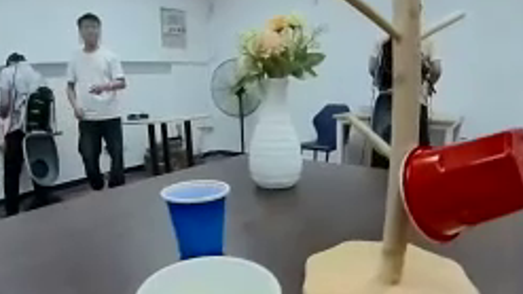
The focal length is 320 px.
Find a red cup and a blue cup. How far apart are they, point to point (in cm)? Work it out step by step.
Red cup: pixel (458, 185), depth: about 17.0 cm
Blue cup: pixel (208, 214), depth: about 31.1 cm
Gap in the image plane: about 16.3 cm
Depth gap = 31.1 - 17.0 = 14.1 cm
Total distance = sqrt(gap in the image plane^2 + depth gap^2) = sqrt(16.3^2 + 14.1^2) = 21.6 cm
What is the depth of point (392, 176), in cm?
23.2
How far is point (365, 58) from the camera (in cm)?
308.3
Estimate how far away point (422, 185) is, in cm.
18.9
